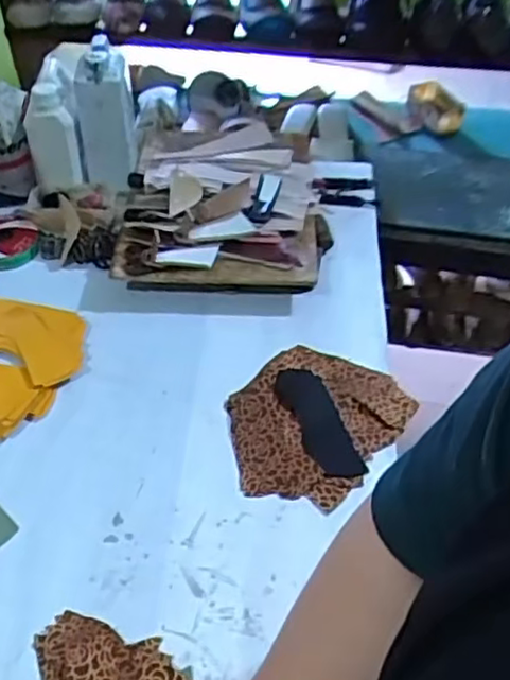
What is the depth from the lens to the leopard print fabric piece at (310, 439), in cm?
76.3
